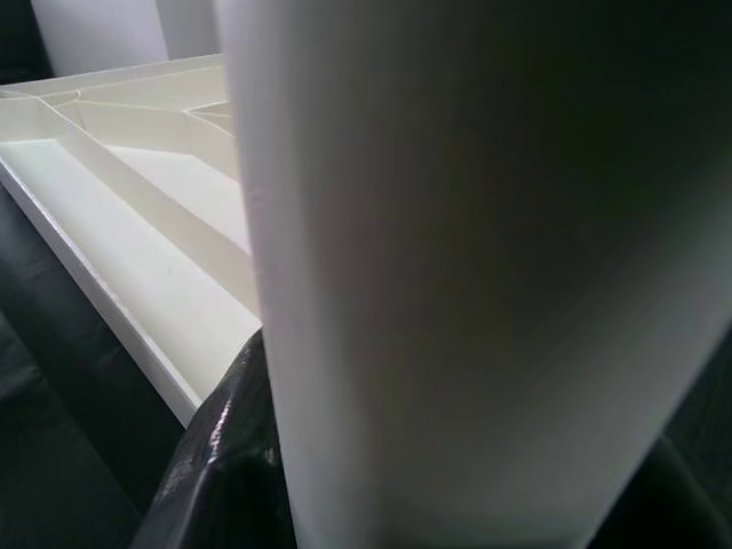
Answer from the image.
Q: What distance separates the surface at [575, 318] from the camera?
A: That's 50 millimetres.
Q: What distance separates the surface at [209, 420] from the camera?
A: That's 63 millimetres.
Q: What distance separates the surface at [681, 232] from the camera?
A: That's 49 millimetres.
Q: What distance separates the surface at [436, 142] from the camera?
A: That's 44 millimetres.
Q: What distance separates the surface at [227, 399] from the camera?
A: That's 65 millimetres.
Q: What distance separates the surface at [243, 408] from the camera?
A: That's 63 millimetres.
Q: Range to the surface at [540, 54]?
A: I'd say 41 millimetres.
